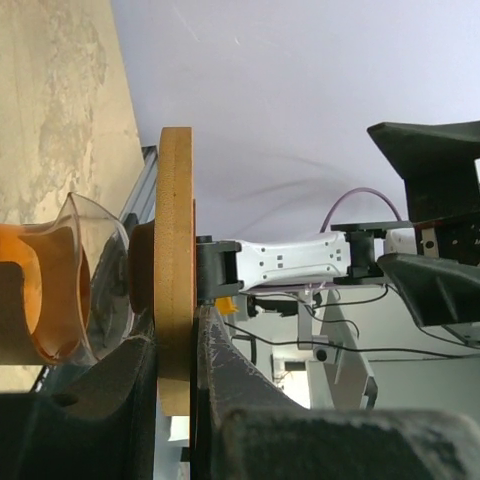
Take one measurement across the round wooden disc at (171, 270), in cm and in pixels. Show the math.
Actual size ≈ 1.2 cm
Endpoints: (154, 270), (195, 270)
Size in the image = 195 - 154 = 41 px
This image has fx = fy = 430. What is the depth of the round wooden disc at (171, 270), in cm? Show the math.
Depth = focal length × actual size / size in the image = 430 × 1.2 / 41 = 12.6 cm
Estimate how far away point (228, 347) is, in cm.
10.8
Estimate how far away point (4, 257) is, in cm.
17.9
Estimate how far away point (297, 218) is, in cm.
83.3
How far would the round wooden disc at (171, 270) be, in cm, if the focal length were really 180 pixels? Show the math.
Depth = focal length × actual size / size in the image = 180 × 1.2 / 41 = 5.3 cm
